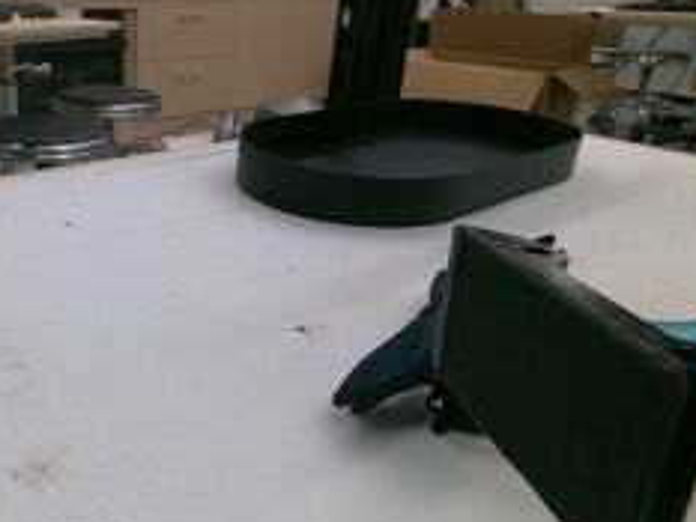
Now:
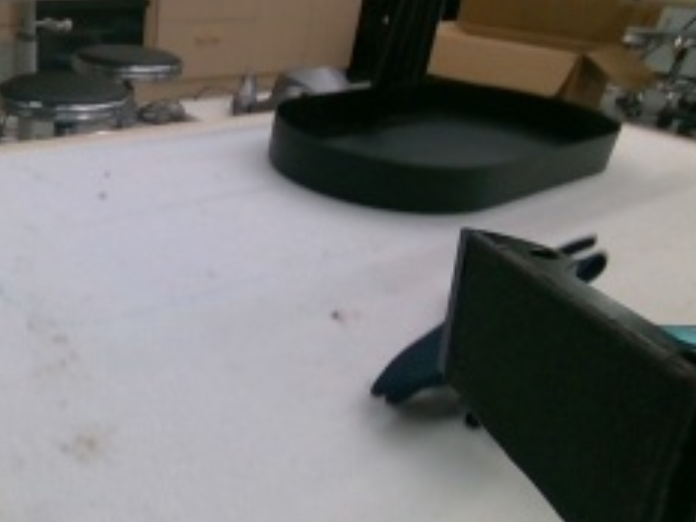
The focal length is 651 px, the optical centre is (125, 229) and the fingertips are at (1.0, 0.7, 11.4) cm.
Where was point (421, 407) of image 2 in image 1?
[387, 415]
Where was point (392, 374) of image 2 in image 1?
[356, 383]
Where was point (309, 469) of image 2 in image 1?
[270, 484]
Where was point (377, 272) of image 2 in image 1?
[344, 285]
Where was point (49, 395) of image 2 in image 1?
[2, 422]
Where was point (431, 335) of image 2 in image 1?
[391, 343]
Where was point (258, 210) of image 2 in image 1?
[224, 230]
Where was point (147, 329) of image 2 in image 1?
[107, 351]
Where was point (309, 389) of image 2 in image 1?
[271, 403]
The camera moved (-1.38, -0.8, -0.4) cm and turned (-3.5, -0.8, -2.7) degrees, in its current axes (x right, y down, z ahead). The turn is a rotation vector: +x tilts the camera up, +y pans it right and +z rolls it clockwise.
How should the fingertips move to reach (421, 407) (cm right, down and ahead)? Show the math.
Same point in image 1: (387, 415)
Lens distortion: small
Corrected for the turn = (387, 415) rotated by (3.5, 0.8, 2.7) degrees = (385, 386)
Shift in x = 385 - 421 = -36 px
Pixels from centre = 385 - 125 = 260 px
Depth = (focal length · move right - pixels from centre · move ahead) / shift = (651 · (-1.38) - 260 · (-0.4)) / (-36) = (-898.38 - (-104)) / (-36) = -794.38 / (-36) = 22.1 cm
Right of the camera = (x - centre x) · depth / focal length = (421 - 125) · 22.1 / 651 = 10.0 cm
Down from the camera = (y - centre y) · depth / focal length = (407 - 229) · 22.1 / 651 = 6.0 cm
From the fingertips = (right, down, depth) - fingertips = (10.0, 6.0, 22.1) - (1.0, 0.7, 11.4) = (9.0, 5.3, 10.7) cm
If I closed now, would that point be between the fingertips? no
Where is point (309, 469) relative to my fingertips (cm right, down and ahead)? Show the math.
Same point in image 1: (270, 484)
Lens distortion: small
Corrected for the turn = (270, 484) rotated by (3.5, 0.8, 2.7) degrees = (265, 446)
Shift in x = 265 - 309 = -44 px
Pixels from centre = 265 - 125 = 140 px
Depth = (focal length · move right - pixels from centre · move ahead) / shift = (651 · (-1.38) - 140 · (-0.4)) / (-44) = (-898.38 - (-56)) / (-44) = -842.38 / (-44) = 19.1 cm
Right of the camera = (x - centre x) · depth / focal length = (309 - 125) · 19.1 / 651 = 5.4 cm
Down from the camera = (y - centre y) · depth / focal length = (469 - 229) · 19.1 / 651 = 7.0 cm
From the fingertips = (right, down, depth) - fingertips = (5.4, 7.0, 19.1) - (1.0, 0.7, 11.4) = (4.4, 6.3, 7.7) cm
If I closed now, would that point be between the fingertips? no
